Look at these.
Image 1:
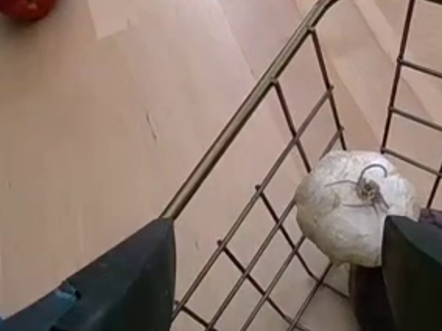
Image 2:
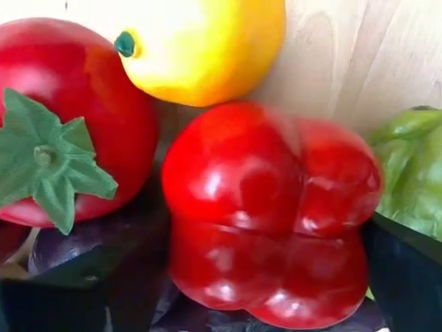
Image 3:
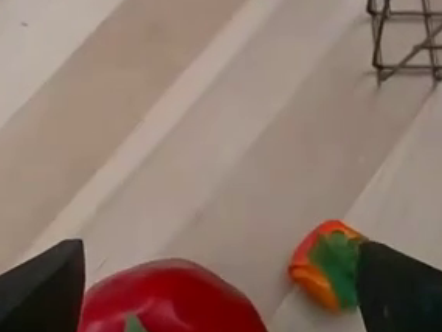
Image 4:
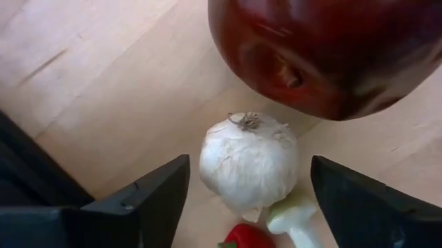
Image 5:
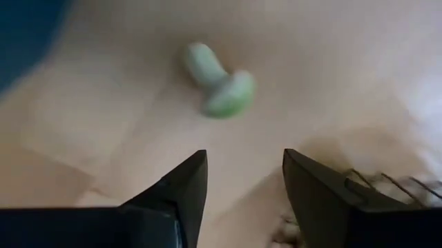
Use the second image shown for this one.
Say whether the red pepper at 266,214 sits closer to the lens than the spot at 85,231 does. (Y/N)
Y
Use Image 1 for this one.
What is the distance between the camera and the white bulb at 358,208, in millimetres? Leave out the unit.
157
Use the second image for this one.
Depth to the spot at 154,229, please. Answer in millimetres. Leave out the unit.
84
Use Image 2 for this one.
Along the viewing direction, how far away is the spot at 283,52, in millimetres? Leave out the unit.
141
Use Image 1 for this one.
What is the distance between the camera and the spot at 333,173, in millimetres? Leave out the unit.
164
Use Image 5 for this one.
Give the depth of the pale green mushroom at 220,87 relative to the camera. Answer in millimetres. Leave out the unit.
114
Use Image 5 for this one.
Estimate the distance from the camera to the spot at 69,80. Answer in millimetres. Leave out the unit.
110
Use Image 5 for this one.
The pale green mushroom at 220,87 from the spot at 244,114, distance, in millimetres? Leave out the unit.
24
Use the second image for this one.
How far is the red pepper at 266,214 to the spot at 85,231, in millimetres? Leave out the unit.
75
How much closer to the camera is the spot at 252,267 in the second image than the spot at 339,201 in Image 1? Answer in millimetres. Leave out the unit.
77
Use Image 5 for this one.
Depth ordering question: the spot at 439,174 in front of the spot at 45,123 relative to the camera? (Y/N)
N
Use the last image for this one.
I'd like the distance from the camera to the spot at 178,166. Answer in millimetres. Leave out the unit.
85
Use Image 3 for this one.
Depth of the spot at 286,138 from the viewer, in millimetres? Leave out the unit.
223
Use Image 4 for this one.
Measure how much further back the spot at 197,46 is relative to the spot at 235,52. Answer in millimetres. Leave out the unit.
44
